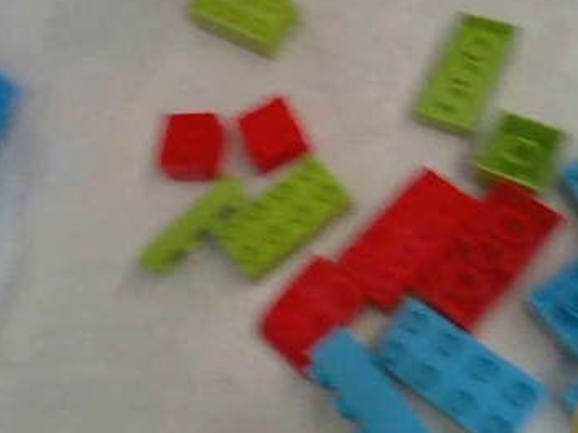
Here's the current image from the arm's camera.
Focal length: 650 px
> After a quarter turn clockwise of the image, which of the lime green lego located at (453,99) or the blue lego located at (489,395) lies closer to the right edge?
The lime green lego
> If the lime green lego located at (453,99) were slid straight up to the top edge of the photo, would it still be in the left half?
No
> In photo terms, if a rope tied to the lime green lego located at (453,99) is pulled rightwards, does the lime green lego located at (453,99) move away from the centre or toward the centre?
Away from the centre
